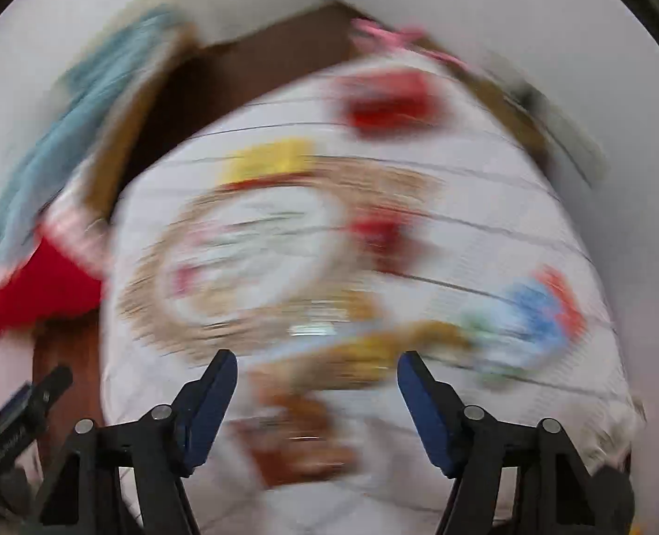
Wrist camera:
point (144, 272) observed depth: 12.7 inches
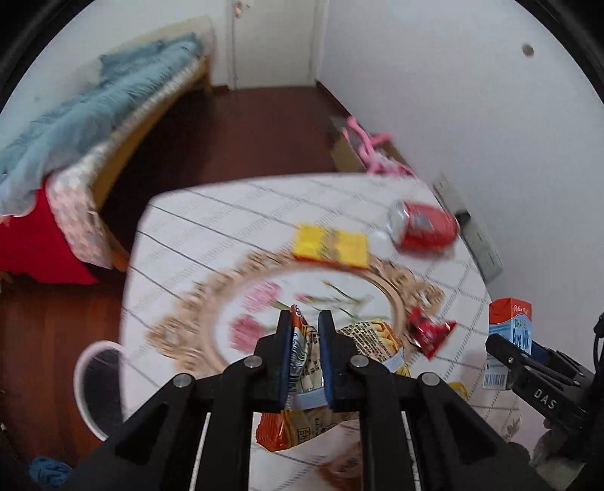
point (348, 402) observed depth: 2.5 inches
